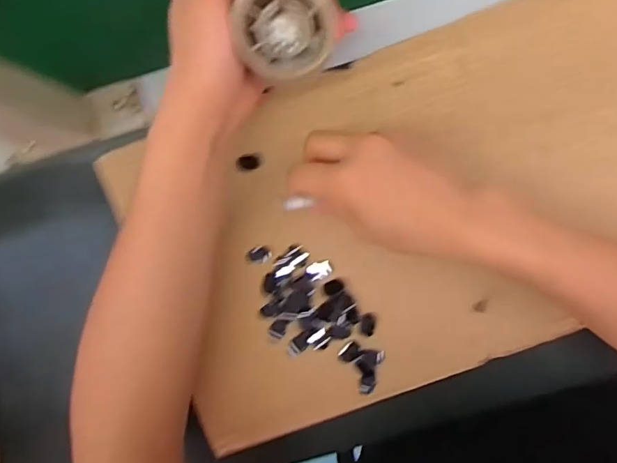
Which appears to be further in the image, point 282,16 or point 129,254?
point 129,254

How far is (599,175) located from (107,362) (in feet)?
1.249

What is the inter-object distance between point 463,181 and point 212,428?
0.961 ft

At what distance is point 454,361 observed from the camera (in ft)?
1.256

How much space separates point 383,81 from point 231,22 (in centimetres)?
13.7

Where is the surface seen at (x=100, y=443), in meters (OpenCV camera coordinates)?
(-0.127, 0.134, 0.332)

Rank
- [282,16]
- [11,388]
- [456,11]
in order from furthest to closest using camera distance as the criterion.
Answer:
[11,388], [456,11], [282,16]

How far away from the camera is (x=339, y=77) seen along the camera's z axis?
39.1cm

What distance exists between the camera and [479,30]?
1.176 feet

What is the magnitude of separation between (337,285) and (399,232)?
0.104 metres

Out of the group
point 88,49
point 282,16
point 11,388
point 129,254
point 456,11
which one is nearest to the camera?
point 282,16

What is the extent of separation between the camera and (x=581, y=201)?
35.5 centimetres

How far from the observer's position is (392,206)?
312mm

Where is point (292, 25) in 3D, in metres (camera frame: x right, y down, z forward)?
(-0.007, -0.126, 0.305)

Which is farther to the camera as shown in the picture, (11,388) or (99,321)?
(11,388)

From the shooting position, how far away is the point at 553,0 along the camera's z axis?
339 mm

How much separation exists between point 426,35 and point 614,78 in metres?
0.150

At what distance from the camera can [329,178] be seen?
0.318 metres

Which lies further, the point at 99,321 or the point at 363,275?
the point at 363,275

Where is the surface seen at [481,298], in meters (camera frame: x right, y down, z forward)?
(0.143, 0.056, 0.378)

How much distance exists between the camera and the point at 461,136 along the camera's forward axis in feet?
1.232

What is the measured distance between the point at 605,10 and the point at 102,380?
0.439m

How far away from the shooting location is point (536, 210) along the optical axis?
0.364 metres
